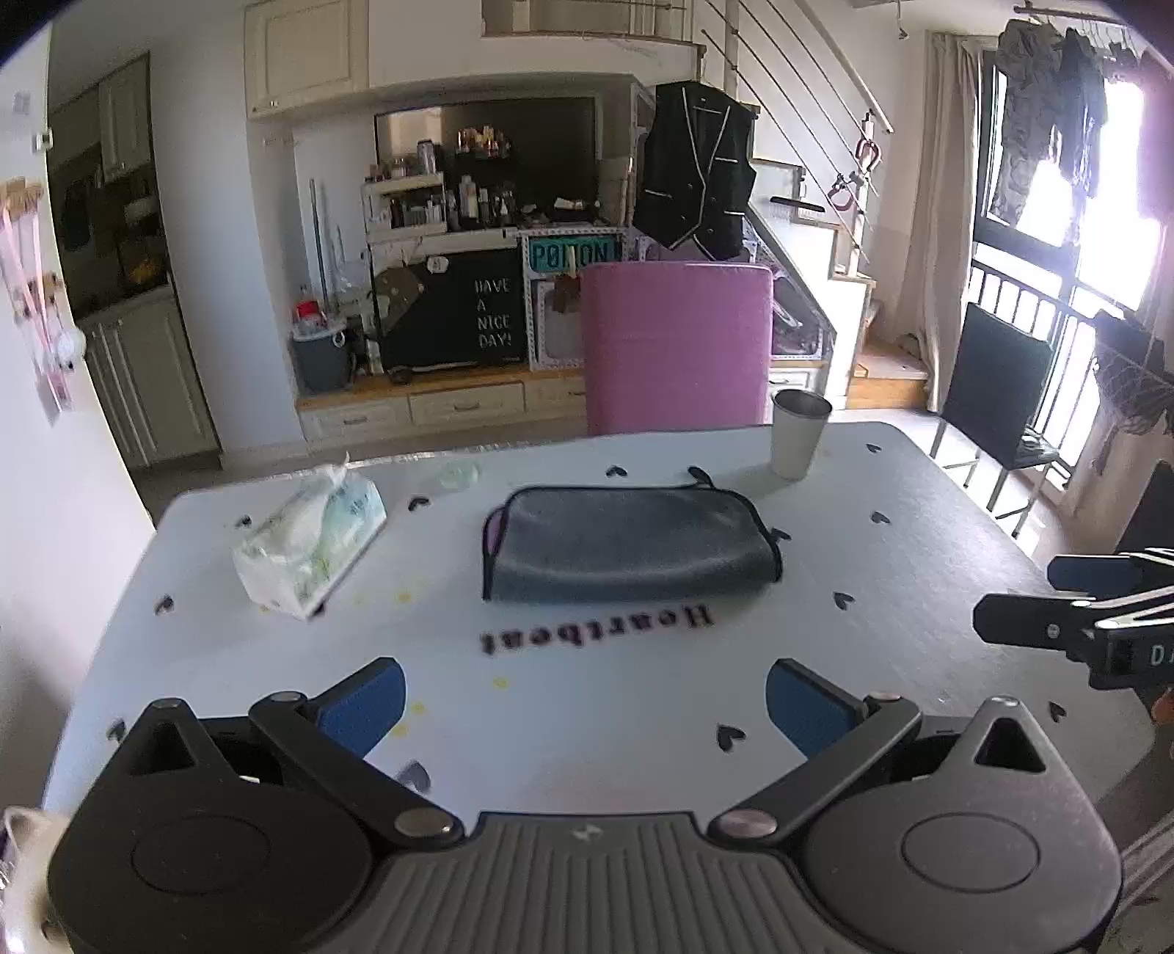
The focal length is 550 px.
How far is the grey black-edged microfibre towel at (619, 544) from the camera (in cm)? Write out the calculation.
True span: about 31.5 cm
Edge pixels: (483, 548), (775, 540)
Span in the image = sqrt((775 - 483)^2 + (548 - 540)^2) = 292 px
Distance = focal length * true span / span in the image = 550 * 31.5 / 292 = 59.3 cm
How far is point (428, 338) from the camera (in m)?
2.12
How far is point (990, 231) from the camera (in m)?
1.96
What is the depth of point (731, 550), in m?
0.57
